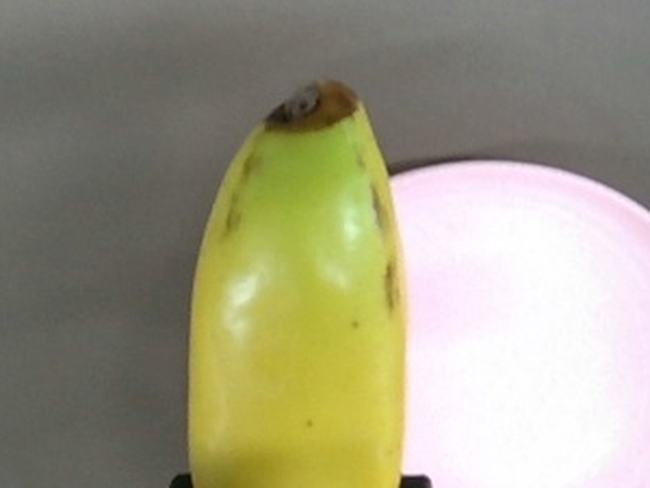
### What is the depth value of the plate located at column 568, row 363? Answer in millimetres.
316 mm

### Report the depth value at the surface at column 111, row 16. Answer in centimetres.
28.4 cm

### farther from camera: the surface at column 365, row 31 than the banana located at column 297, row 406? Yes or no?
Yes

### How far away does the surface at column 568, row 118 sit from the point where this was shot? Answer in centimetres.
29.4 cm

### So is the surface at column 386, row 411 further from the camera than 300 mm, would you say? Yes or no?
No

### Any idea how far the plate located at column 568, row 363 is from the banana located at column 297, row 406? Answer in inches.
8.4 in

